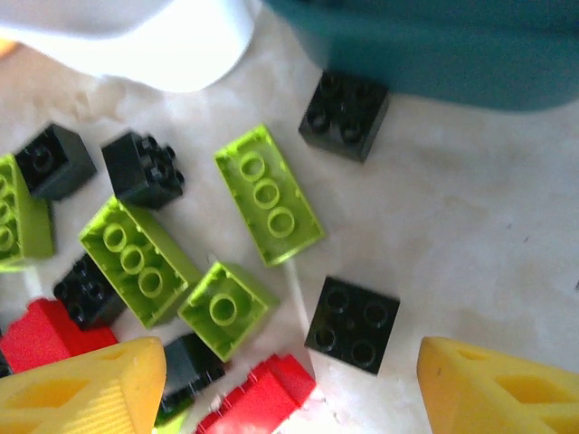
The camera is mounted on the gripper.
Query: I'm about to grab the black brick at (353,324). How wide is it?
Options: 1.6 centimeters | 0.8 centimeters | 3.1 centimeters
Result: 3.1 centimeters
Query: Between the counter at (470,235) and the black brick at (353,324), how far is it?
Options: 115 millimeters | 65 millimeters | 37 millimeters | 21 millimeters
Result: 65 millimeters
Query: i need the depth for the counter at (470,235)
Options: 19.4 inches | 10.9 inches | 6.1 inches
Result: 6.1 inches
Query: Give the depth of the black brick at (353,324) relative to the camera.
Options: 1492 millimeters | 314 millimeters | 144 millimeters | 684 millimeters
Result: 144 millimeters
